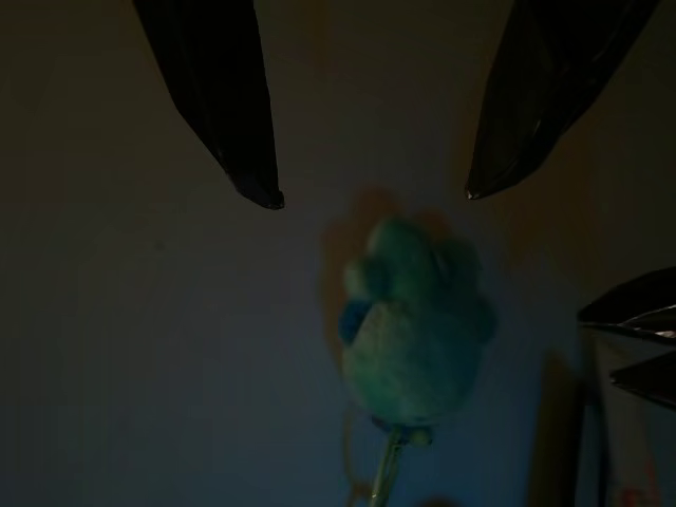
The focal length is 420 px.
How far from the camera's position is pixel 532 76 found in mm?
76

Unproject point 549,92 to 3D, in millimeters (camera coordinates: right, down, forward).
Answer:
(37, -28, 72)

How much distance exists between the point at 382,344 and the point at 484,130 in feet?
0.426

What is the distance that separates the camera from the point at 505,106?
0.085 m

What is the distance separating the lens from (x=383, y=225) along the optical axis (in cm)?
23.4

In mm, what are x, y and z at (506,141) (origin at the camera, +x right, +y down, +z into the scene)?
(35, -23, 87)

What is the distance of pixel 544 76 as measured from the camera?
0.073 meters

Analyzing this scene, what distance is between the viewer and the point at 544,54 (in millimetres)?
72

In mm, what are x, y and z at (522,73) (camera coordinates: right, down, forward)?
(35, -33, 78)

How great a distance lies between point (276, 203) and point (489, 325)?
196mm

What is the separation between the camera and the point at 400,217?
250mm

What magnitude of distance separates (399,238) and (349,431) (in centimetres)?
10.4

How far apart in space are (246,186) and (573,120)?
0.219ft

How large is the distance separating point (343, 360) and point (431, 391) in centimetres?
4.6

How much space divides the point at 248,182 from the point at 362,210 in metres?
0.154

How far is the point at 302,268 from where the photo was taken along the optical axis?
22.2 cm

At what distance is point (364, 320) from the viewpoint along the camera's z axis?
8.31 inches

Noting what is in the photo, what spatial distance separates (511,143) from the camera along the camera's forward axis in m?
0.085
